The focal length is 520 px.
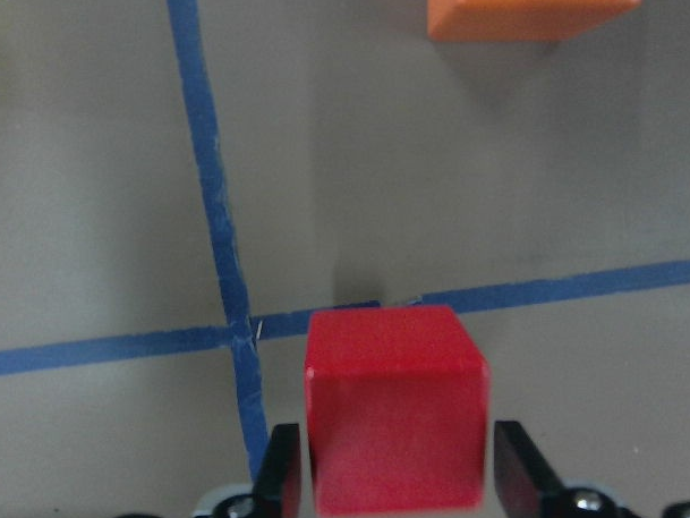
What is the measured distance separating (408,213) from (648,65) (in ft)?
0.326

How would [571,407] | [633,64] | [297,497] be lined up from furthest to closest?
[571,407], [633,64], [297,497]

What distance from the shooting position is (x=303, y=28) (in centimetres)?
17.9

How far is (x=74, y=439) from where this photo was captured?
21.5 cm

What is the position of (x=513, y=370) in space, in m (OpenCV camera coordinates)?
(0.068, 0.045, 0.210)

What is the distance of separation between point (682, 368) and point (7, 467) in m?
0.280

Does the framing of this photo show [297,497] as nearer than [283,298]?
Yes

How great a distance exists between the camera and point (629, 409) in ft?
0.704

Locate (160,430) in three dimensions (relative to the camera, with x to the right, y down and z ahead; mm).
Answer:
(-75, 69, 214)

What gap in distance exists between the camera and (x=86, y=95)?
7.23 inches

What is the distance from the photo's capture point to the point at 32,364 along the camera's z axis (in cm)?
20.7

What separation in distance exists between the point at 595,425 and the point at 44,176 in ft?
0.774

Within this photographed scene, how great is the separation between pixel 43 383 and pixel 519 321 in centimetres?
18.9

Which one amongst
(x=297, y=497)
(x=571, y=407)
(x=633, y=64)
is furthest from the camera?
(x=571, y=407)

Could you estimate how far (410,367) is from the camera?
13.7 cm

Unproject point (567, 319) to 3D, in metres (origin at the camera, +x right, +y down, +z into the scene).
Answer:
(0.088, 0.024, 0.205)

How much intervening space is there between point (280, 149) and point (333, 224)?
3.3 centimetres

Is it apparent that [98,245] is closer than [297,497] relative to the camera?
No

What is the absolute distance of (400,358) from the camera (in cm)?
14.0

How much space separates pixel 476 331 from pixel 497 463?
7.1 centimetres

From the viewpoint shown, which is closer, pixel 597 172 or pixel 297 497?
pixel 297 497

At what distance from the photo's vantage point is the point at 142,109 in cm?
18.5

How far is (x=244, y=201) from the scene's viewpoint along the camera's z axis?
19.3 centimetres
